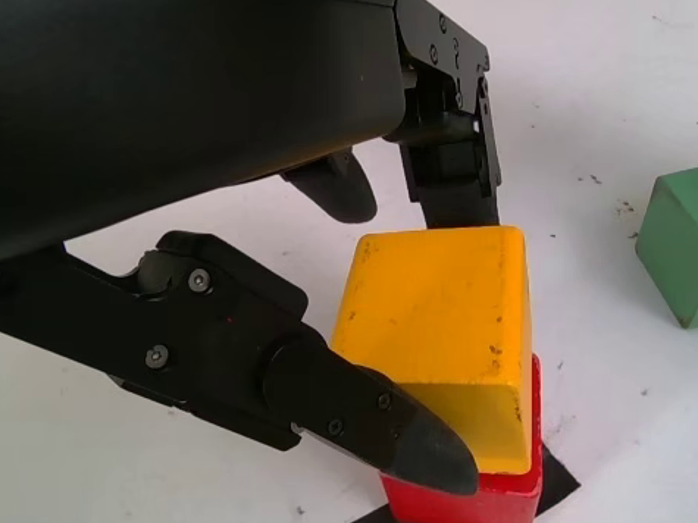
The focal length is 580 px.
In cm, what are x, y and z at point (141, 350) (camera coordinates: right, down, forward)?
(-2.8, 1.2, 7.8)

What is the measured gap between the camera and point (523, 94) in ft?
1.130

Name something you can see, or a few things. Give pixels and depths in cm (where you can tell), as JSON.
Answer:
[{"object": "red block", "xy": [500, 514], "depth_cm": 18.7}, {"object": "yellow block", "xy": [441, 340]}]

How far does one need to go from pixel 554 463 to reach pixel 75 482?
200mm

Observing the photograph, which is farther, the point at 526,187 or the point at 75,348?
the point at 526,187

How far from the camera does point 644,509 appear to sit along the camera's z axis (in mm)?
206

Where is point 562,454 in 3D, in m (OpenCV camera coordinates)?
(0.082, 0.074, 0.222)

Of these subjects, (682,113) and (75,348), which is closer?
(75,348)

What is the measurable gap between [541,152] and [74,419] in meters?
0.273

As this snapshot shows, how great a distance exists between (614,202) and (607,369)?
0.093 m

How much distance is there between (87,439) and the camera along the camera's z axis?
260mm

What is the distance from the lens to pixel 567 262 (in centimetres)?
27.2

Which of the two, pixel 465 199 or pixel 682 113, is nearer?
pixel 465 199

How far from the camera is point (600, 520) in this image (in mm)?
206

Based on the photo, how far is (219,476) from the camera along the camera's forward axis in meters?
0.241

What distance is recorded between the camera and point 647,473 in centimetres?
21.2

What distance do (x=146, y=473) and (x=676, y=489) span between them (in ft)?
0.685

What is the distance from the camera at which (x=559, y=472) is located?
218 millimetres
